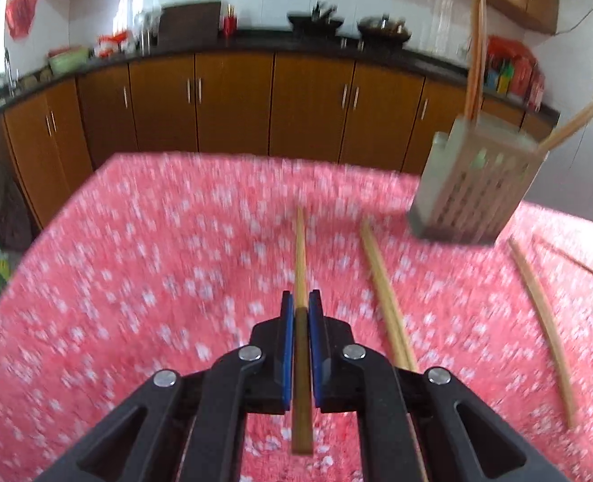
farther one between the spot at x=475, y=223 and the spot at x=177, y=301	the spot at x=475, y=223
closest between the spot at x=301, y=332 and the spot at x=115, y=358	the spot at x=301, y=332
farthest of the spot at x=216, y=436 and the spot at x=383, y=36	the spot at x=383, y=36
the spot at x=102, y=135 camera distance	125.8cm
